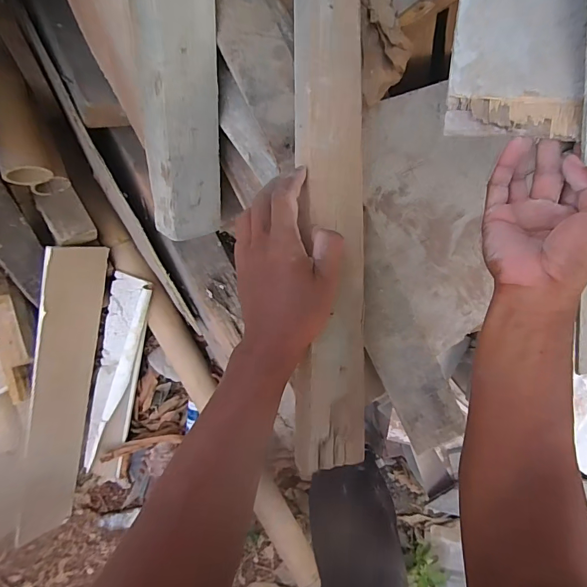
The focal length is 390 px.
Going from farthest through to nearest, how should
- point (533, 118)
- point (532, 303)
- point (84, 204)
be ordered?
point (84, 204) → point (533, 118) → point (532, 303)

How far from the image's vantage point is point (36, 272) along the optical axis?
2.724ft

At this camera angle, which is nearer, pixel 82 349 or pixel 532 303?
pixel 532 303

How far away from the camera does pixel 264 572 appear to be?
1.080 metres

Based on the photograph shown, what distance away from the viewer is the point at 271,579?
108.4cm

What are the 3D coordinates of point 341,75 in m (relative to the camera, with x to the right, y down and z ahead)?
(0.046, -0.195, 0.336)

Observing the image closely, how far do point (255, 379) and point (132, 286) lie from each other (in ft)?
2.218

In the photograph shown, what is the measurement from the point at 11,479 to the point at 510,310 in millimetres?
1193

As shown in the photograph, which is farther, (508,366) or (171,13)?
(171,13)

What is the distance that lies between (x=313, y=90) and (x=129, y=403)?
0.846 meters

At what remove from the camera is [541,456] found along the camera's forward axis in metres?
0.247

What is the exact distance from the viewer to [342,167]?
34.0cm

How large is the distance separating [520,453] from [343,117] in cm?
30.1

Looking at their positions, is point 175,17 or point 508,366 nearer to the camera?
point 508,366

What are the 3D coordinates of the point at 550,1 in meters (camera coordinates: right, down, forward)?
(0.195, -0.222, 0.260)

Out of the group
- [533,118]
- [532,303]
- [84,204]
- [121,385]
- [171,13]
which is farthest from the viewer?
[121,385]

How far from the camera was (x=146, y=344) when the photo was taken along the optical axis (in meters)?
0.940

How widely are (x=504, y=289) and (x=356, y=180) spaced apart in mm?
161

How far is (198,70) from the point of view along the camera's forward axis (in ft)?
1.246

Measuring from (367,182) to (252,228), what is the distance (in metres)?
0.222

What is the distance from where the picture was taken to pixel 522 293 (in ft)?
0.813

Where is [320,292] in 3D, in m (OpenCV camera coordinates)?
(0.024, -0.002, 0.295)

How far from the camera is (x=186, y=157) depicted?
0.420m
